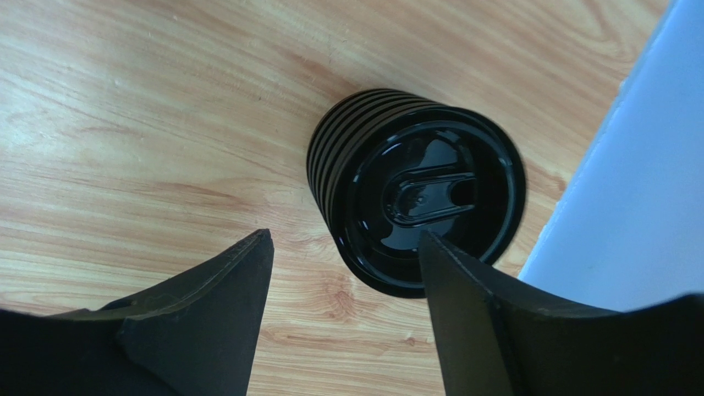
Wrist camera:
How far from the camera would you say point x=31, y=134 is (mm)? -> 178
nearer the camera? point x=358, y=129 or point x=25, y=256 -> point x=358, y=129
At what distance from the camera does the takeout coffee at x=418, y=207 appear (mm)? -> 172
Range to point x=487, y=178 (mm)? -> 163
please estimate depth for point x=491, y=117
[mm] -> 256
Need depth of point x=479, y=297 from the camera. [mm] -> 81
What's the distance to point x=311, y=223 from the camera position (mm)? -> 241
